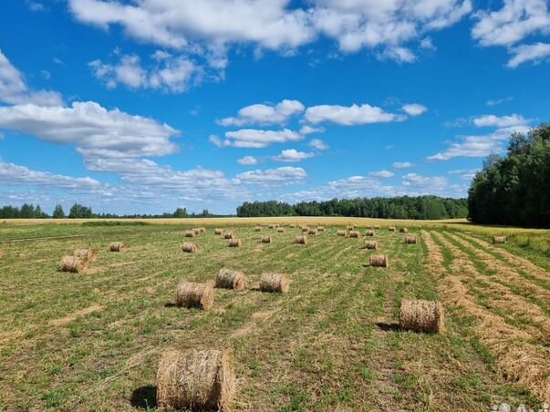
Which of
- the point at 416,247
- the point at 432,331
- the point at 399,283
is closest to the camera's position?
the point at 432,331

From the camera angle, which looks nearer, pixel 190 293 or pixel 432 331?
pixel 432 331

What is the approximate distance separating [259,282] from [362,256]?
551 inches

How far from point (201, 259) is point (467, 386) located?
2188 centimetres

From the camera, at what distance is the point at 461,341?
11939 millimetres

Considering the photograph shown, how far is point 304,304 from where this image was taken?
15.9 meters

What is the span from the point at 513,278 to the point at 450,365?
14653 millimetres

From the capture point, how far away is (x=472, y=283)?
20889 mm

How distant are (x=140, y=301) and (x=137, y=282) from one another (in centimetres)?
428

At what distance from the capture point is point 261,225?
7882 centimetres

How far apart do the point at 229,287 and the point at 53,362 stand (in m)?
9.39

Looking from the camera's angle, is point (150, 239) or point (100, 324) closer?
point (100, 324)

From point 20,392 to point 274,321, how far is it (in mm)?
7254

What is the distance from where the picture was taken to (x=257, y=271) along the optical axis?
2435cm

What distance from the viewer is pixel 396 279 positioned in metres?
22.1

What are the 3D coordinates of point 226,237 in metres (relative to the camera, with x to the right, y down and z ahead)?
(-5.69, 3.70, 50.04)

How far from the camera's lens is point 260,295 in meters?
17.5

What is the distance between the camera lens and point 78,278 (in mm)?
21200

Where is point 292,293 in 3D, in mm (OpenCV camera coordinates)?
(697, 3631, 17825)

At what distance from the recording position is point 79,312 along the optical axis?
14600 millimetres

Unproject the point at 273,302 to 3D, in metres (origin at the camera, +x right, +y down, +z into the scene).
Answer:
(-0.08, 3.64, 16.30)

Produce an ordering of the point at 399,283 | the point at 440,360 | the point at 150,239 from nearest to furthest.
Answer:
the point at 440,360, the point at 399,283, the point at 150,239

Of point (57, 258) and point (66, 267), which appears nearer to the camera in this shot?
point (66, 267)
